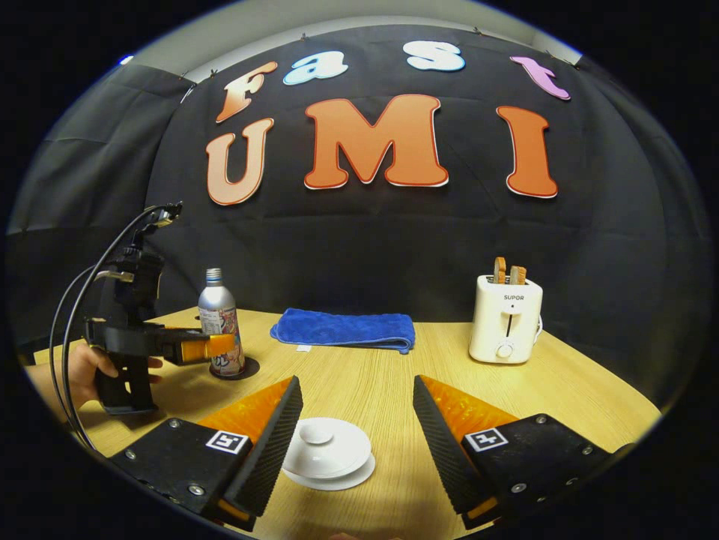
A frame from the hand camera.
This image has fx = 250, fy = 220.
camera depth of the point at (235, 328): 312 millimeters
depth of the point at (171, 391): 242 millimeters
d_depth(the point at (267, 279), the point at (409, 391)): 363 millimeters
the point at (171, 391)–the point at (267, 279) distance: 468 millimeters
